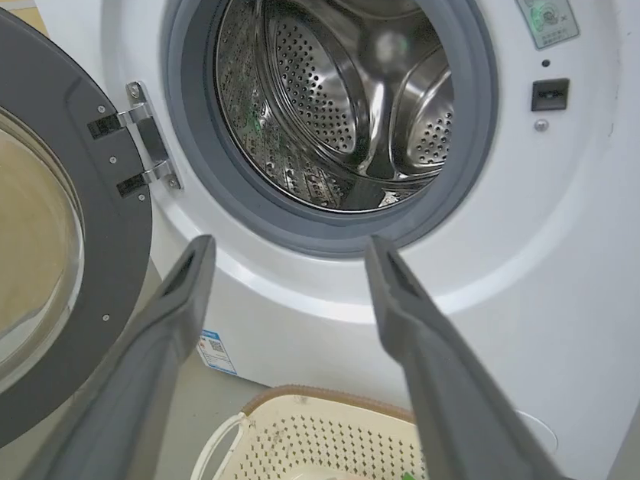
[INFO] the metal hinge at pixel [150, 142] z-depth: 44.0 centimetres
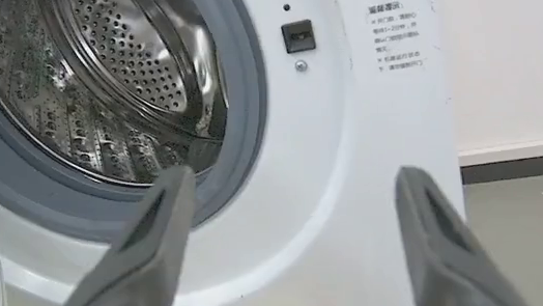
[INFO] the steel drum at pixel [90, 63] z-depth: 79.9 centimetres
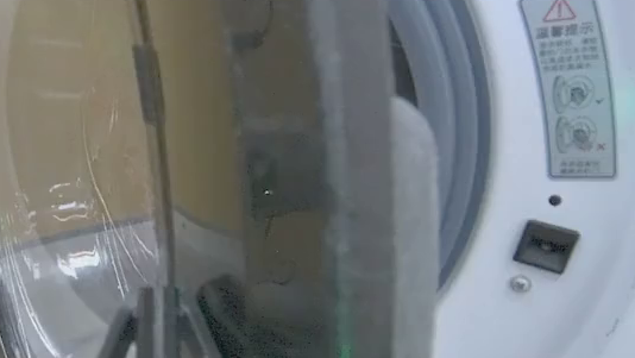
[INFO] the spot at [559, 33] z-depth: 29.5 centimetres
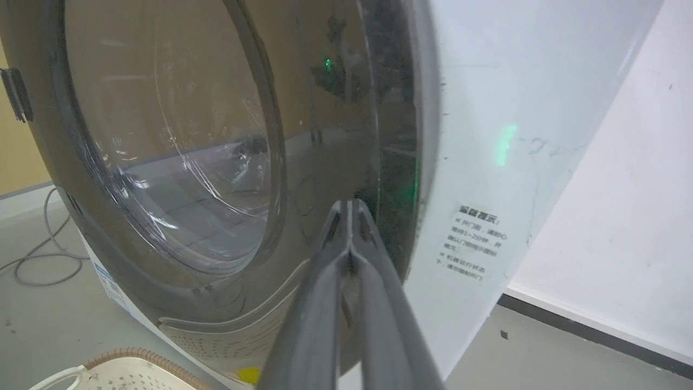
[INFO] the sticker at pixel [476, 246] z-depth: 15.9 centimetres
